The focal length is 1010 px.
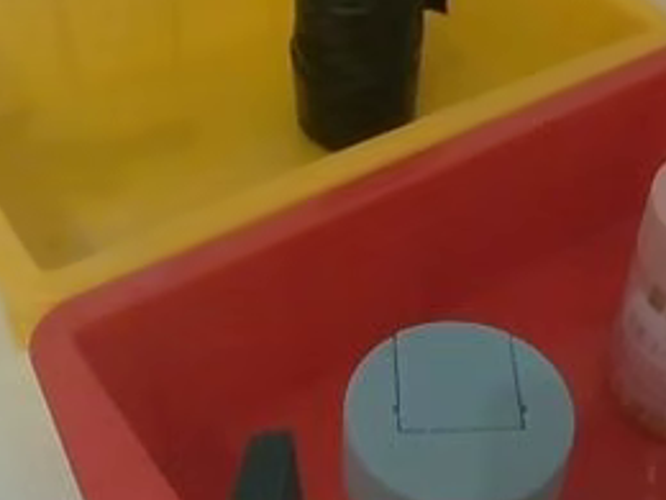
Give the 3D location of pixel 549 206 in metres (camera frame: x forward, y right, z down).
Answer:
(0.325, 0.071, -0.014)

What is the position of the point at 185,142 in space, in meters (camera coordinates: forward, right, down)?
(0.397, -0.055, -0.041)

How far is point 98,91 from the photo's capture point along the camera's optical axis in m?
0.412

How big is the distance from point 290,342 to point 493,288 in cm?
8.0

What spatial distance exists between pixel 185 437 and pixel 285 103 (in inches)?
6.52

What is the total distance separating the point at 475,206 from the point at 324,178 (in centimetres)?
5.1

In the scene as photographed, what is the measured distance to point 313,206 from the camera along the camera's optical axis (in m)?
0.272

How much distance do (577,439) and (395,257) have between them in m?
0.078

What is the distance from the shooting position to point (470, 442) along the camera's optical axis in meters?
0.202

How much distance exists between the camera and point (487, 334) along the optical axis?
22.0cm

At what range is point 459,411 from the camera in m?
0.207

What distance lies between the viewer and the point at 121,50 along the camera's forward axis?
408 mm

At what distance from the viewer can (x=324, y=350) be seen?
0.302 meters

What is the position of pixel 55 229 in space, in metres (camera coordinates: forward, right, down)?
(0.368, -0.095, -0.007)

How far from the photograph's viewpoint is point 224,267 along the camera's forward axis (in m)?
0.258

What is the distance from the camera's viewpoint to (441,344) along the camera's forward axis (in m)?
0.219

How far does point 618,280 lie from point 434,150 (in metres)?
0.093

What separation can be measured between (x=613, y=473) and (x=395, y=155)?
0.113m
